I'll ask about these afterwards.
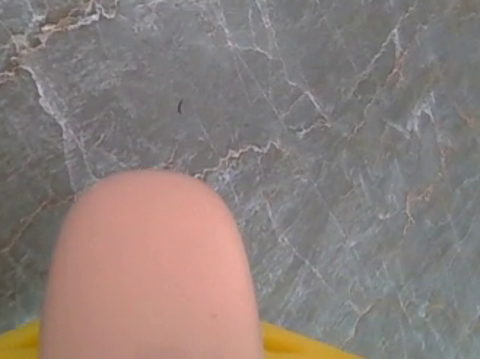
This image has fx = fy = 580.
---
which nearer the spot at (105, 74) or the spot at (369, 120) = spot at (105, 74)
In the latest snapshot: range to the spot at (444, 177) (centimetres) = 22.9
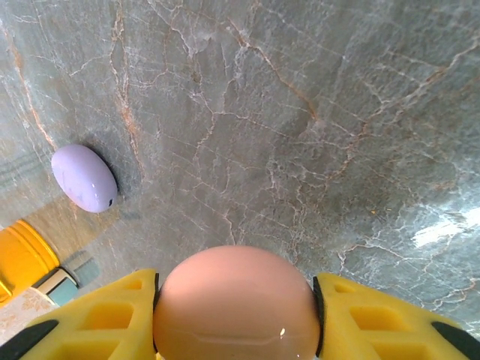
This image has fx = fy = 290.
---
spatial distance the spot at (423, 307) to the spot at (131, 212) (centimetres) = 18.2
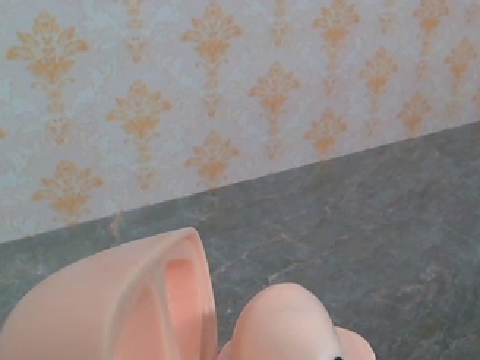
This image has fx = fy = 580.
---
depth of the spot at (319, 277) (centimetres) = 47.9
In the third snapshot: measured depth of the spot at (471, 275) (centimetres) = 48.5
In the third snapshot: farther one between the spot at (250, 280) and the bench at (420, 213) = bench at (420, 213)
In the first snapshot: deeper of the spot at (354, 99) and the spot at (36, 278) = spot at (354, 99)
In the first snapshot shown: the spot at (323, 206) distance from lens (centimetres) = 17.2
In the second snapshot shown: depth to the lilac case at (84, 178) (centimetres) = 17.8
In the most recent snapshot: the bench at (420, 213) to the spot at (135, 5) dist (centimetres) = 33.3
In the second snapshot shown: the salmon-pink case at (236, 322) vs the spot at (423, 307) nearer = salmon-pink case at (236, 322)
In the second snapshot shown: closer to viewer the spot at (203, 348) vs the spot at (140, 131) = spot at (203, 348)
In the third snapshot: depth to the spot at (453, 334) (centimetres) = 42.1
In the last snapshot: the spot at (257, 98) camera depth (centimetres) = 58.4
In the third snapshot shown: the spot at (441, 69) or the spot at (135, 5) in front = spot at (135, 5)
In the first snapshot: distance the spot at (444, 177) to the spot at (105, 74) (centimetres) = 15.5
